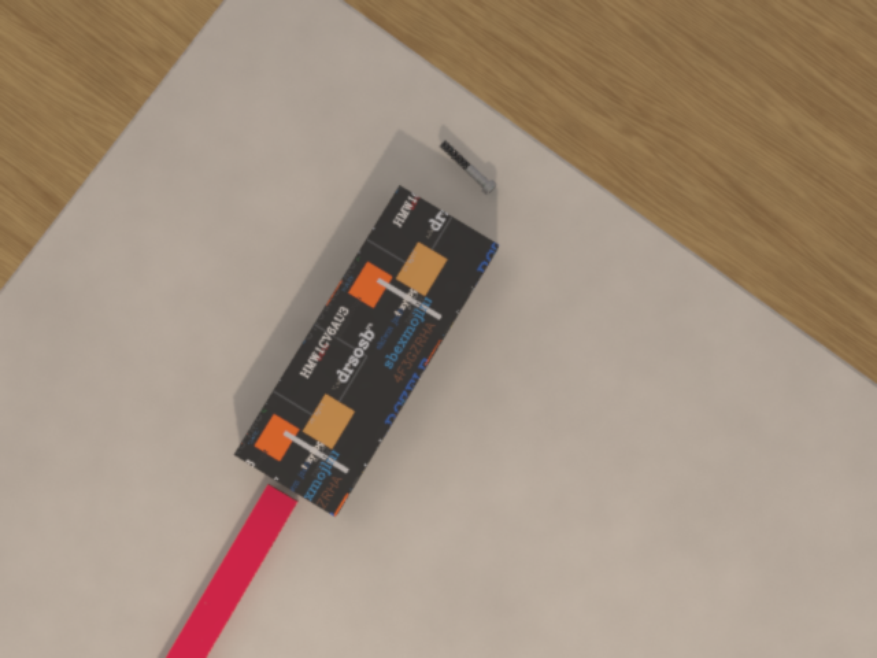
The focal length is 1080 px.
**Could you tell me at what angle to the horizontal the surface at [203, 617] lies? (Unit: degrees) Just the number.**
0

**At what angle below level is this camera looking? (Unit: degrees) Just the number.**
86

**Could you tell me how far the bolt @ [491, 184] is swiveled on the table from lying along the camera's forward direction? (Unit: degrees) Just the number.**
47

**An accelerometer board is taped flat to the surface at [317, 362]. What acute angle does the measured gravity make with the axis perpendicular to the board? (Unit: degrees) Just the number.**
0

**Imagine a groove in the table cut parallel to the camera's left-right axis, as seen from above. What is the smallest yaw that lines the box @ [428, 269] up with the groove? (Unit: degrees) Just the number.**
59

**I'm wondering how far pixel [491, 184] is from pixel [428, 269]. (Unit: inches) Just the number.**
2.1

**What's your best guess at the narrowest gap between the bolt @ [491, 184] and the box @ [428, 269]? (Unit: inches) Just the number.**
0.8

